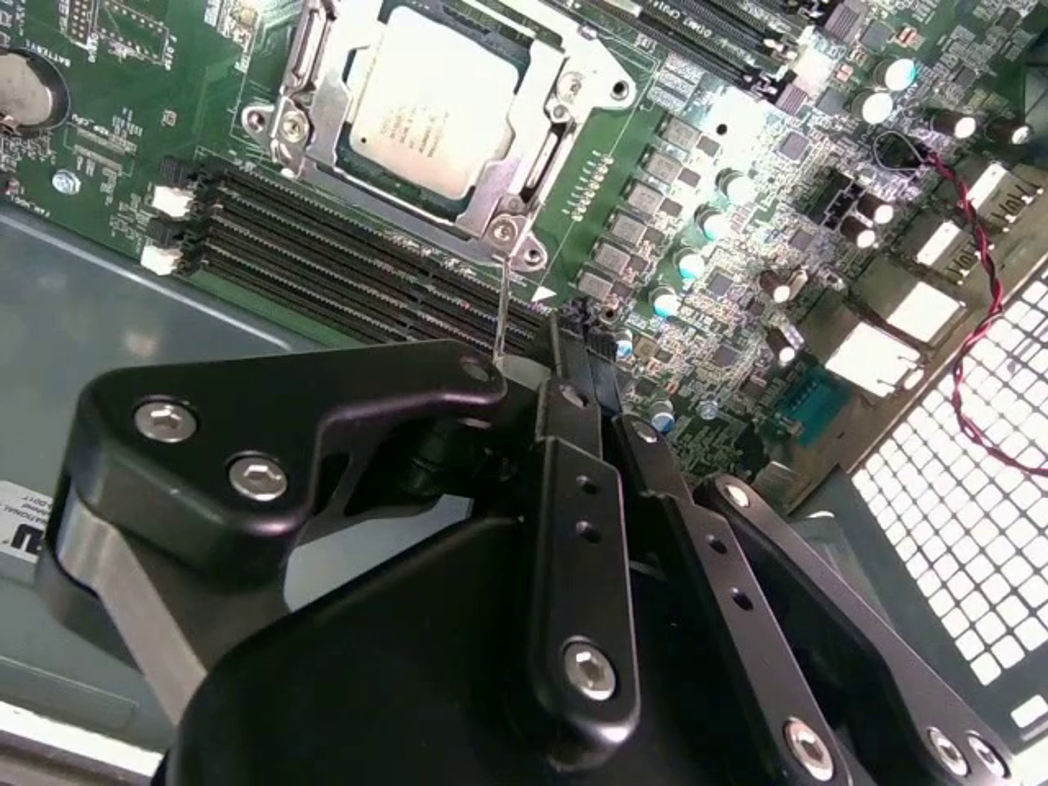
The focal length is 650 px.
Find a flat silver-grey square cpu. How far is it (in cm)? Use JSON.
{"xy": [429, 102], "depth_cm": 18.4}
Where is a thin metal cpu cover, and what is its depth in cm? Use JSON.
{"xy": [528, 174], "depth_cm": 19.4}
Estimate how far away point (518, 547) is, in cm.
8.5
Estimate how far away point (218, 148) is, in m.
0.201
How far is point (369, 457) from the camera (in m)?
0.096
